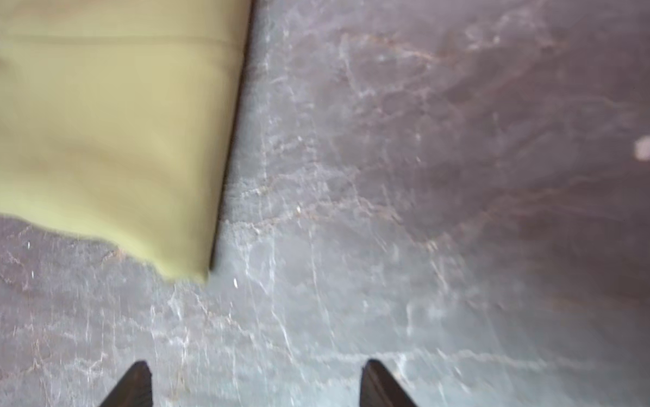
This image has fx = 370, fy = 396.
| the surface at (30, 139) distance from lens | 19 cm |
| camera-nearest of the surface at (35, 56) and the surface at (483, 195) | the surface at (483, 195) |
| the surface at (21, 42) depth | 20 cm |
| Euclidean the surface at (279, 312)–the surface at (29, 192) | 15 cm |
| the surface at (438, 188) or the surface at (279, 312) farther away | the surface at (279, 312) |
| distance from the surface at (21, 42) to the surface at (438, 188) | 26 cm |
| measured depth of the surface at (29, 192) | 18 cm |
